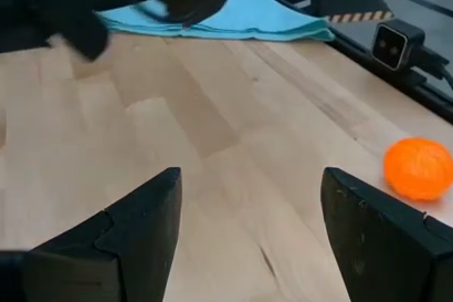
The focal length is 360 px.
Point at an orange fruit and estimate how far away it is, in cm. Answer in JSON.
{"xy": [420, 166], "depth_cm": 27.7}
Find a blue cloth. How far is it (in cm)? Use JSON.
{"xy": [253, 17], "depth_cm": 55.3}
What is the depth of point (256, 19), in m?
0.55
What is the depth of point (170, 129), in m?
0.39
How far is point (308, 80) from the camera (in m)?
0.43
